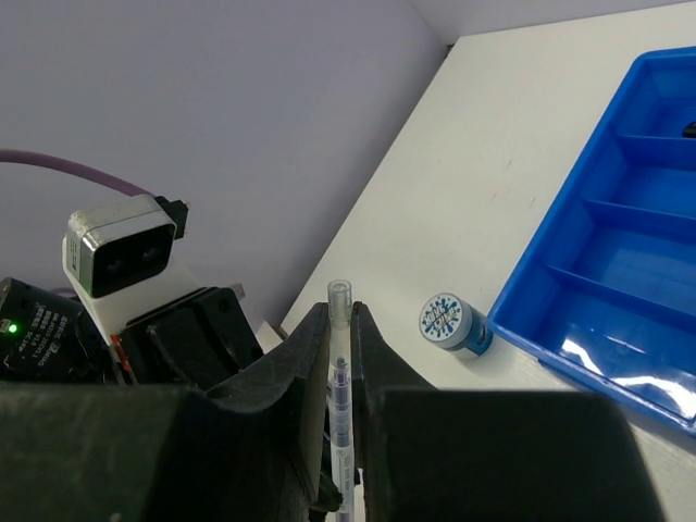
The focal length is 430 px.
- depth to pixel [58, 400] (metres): 0.034
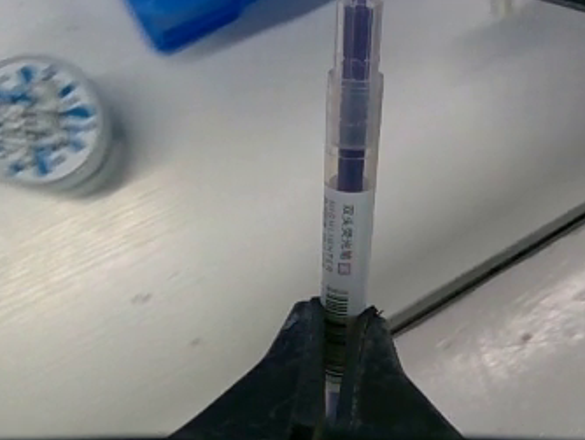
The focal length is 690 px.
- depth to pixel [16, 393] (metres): 0.402
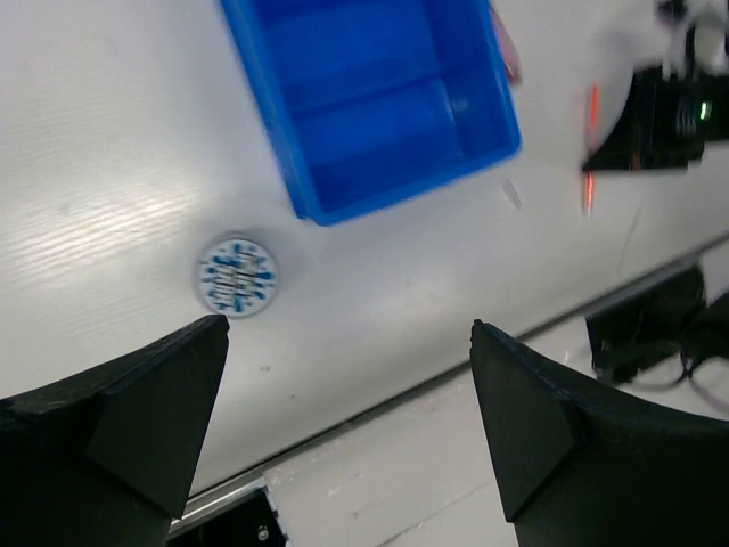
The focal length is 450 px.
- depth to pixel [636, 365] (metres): 0.589
